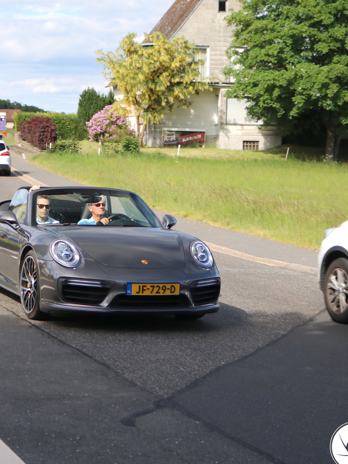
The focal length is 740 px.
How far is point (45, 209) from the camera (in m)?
8.09
